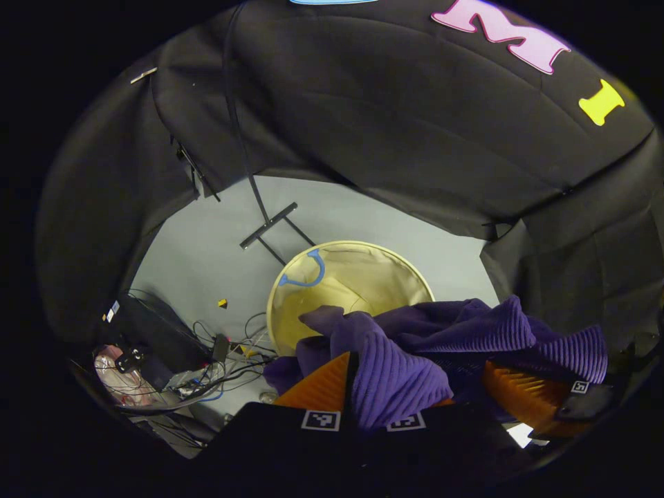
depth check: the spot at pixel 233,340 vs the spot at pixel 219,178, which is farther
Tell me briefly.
The spot at pixel 219,178 is more distant.
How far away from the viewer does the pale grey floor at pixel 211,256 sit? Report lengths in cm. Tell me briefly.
Estimated at 93.7 centimetres.
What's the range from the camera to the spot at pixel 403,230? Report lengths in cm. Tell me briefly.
Somewhere near 100.5 centimetres.
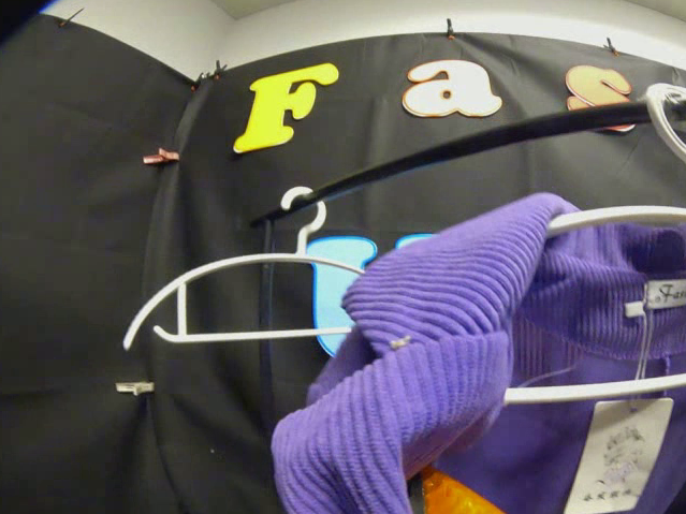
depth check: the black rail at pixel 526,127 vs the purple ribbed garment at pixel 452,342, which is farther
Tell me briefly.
The black rail is more distant.
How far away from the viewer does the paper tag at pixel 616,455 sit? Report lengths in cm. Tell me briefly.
Estimated at 10.4 centimetres.
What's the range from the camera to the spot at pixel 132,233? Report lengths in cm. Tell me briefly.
Somewhere near 86.9 centimetres.
